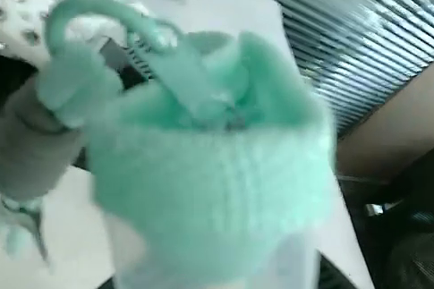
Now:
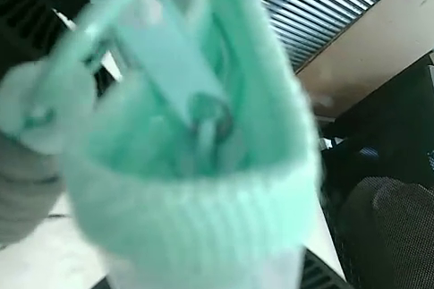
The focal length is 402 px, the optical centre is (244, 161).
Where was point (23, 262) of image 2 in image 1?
out of view
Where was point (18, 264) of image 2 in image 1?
out of view
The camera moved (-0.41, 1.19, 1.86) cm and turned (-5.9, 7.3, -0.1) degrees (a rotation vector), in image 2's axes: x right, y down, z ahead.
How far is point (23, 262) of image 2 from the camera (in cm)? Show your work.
Match in image 1: out of view, so can't triangulate
Estimated depth ~ 28.7 cm
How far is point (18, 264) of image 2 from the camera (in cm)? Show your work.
Match in image 1: out of view, so can't triangulate
Estimated depth ~ 28.5 cm
